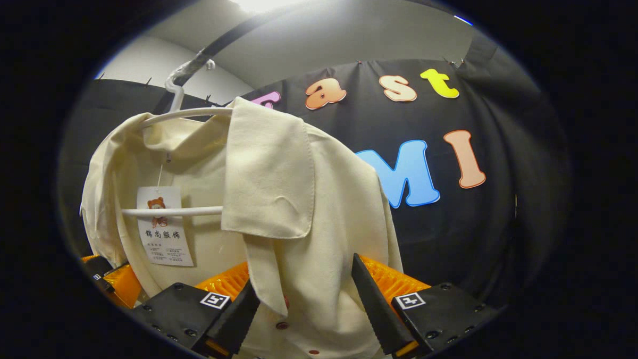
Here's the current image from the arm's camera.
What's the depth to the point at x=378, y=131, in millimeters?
About 672 mm.
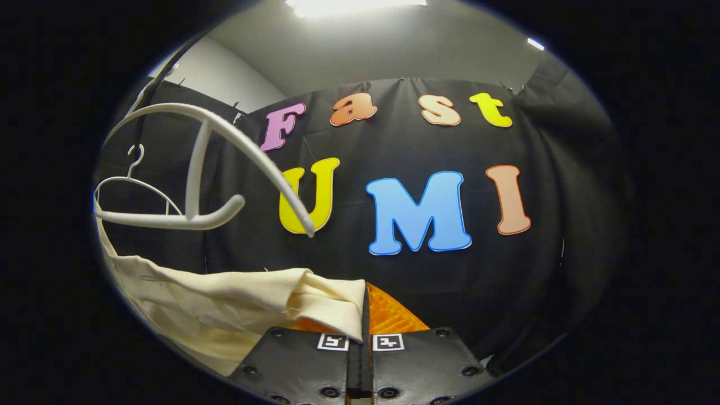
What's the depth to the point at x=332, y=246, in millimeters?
About 586 mm.
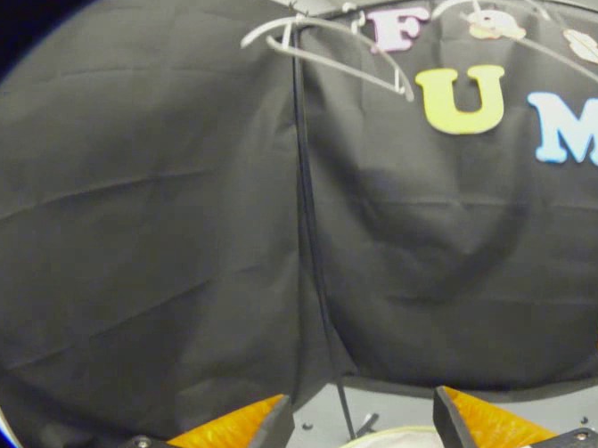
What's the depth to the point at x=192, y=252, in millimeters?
About 760 mm.
